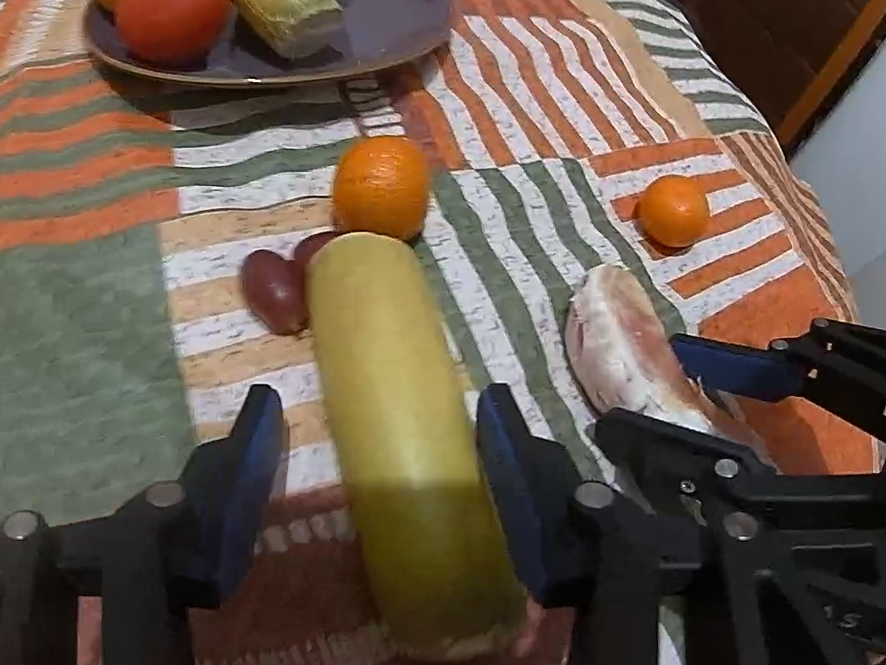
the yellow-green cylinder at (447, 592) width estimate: 0.03 m.
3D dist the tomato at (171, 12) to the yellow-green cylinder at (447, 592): 0.21 m.
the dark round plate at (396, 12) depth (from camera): 0.25 m.
